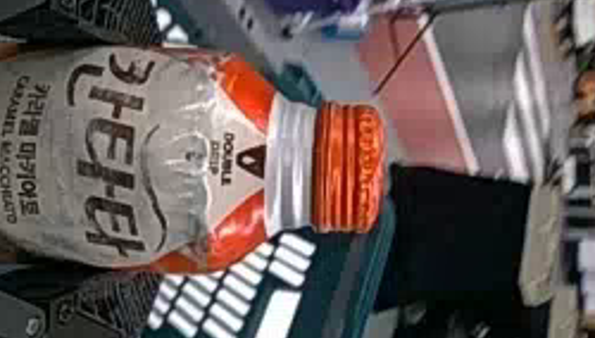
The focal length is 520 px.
- the spot at (451, 336) depth value: 2.51 m
- closest between the spot at (401, 115) and the spot at (443, 189): the spot at (443, 189)
- depth at the spot at (417, 222): 2.61 m
